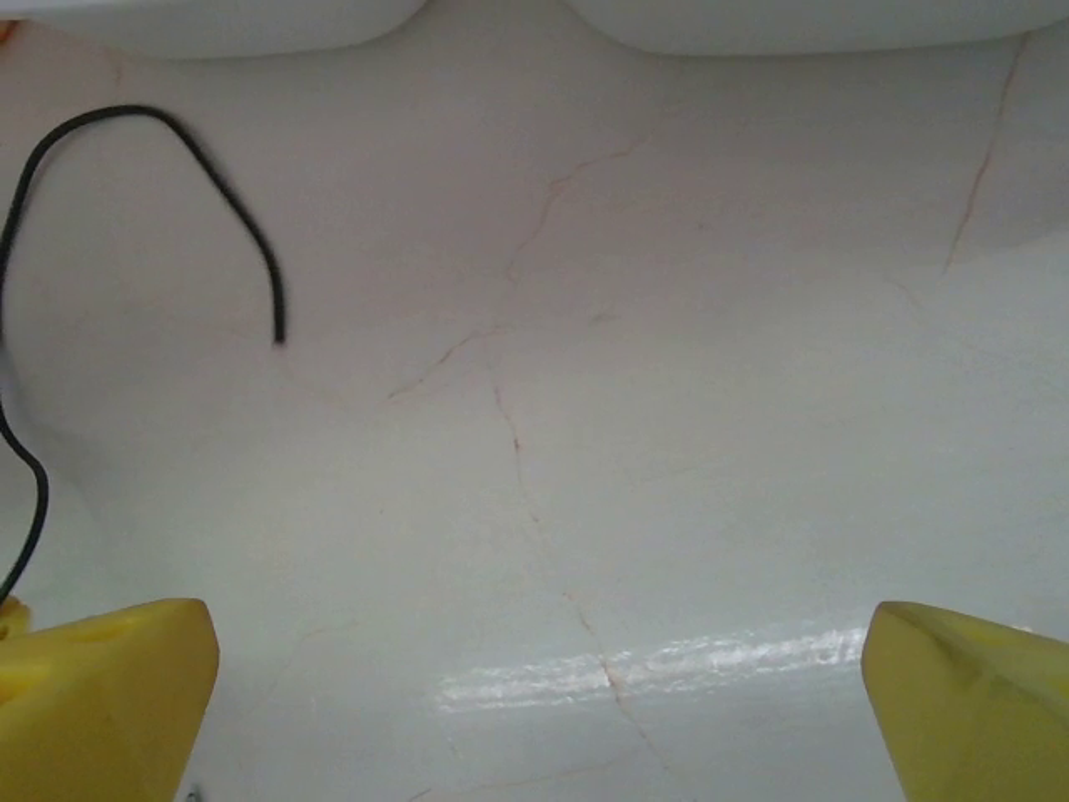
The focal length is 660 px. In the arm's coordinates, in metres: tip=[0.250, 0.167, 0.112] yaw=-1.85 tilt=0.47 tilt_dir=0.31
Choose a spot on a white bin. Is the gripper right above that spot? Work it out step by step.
White bin: at (194, 29)
Spot straight below the gripper: (634, 493)
Error right in the picture: about -0.110 m
Error up in the picture: about 0.123 m
Picture right, in the arm's axes = (cos(yaw), sin(yaw)) = (cos(-1.85), sin(-1.85)) = (-0.276, -0.961)
Picture up, in the arm's axes = (-sin(yaw), cos(yaw)) = (0.961, -0.276)
Move = error right * picture right + error up * picture up = -0.110 * (-0.276, -0.961) + 0.123 * (0.961, -0.276) = (0.149, 0.072) m
Goal = tip + move = (0.250, 0.167) + (0.149, 0.072) = (0.399, 0.239) m
Length of the move = sqrt(0.149^2 + 0.072^2) = 0.165 m
Lined up (within 0.02 m)? 0.165 >= 0.02, so no
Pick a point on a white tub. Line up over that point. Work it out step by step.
White tub: at (692, 32)
Spot straight below the gripper: (634, 493)
Error right in the picture: about 0.016 m
Error up in the picture: about 0.113 m
Picture right, in the arm's axes = (cos(yaw), sin(yaw)) = (cos(-1.85), sin(-1.85)) = (-0.276, -0.961)
Picture up, in the arm's axes = (-sin(yaw), cos(yaw)) = (0.961, -0.276)
Move = error right * picture right + error up * picture up = 0.016 * (-0.276, -0.961) + 0.113 * (0.961, -0.276) = (0.104, -0.047) m
Goal = tip + move = (0.250, 0.167) + (0.104, -0.047) = (0.354, 0.120) m
Length of the move = sqrt(0.104^2 + (-0.047)^2) = 0.114 m
Lined up before moving (within 0.02 m)? 0.114 >= 0.02, so no
